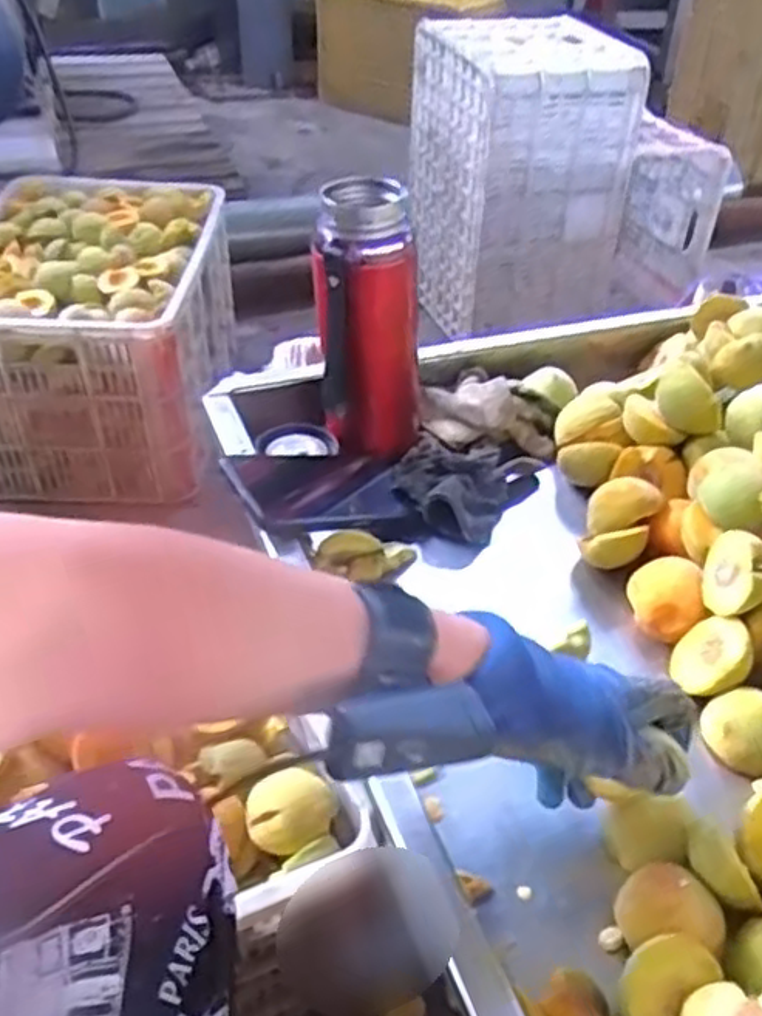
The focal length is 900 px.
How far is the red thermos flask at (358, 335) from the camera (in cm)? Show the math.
Opposite edges: (363, 176), (366, 456)
Physical span ≈ 21.4 cm
Apparent span = √((366 − 363)² + (456 − 176)²) = 280 px
Depth = focal length × physical span ÷ apparent span = 900 × 21.4 ÷ 280 = 68.8 cm
